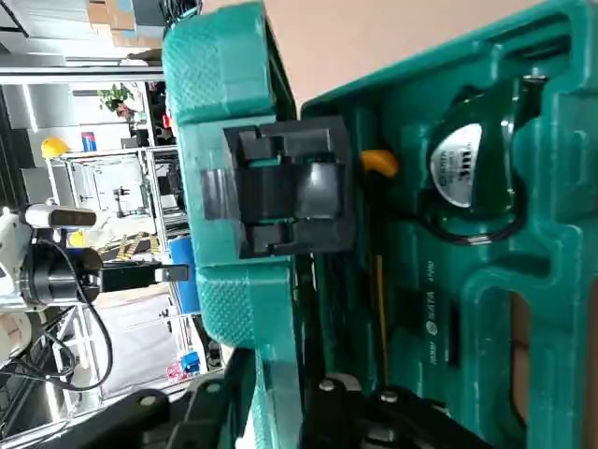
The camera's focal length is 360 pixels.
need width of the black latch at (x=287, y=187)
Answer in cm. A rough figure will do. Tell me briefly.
A gripper closing on the black latch at (x=287, y=187) needs an opening of about 5 centimeters.

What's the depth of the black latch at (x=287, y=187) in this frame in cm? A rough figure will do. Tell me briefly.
Seen from the camera, the black latch at (x=287, y=187) lies at a depth of 11 centimeters.

